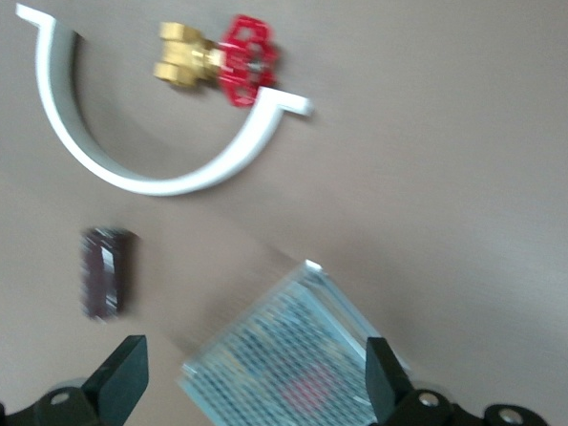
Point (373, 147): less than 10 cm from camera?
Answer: Nope
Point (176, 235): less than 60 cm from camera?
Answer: Yep
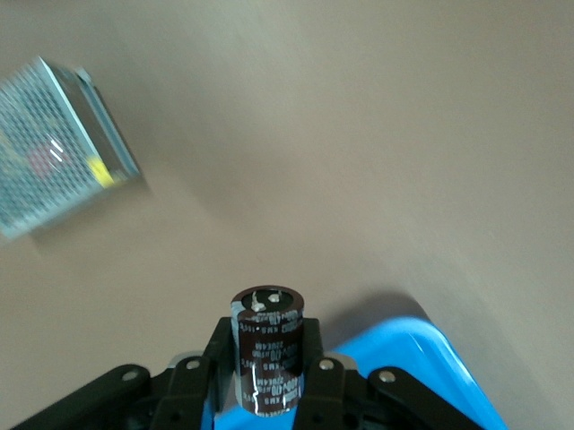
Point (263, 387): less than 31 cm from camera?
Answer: Yep
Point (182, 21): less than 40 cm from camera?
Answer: Yep
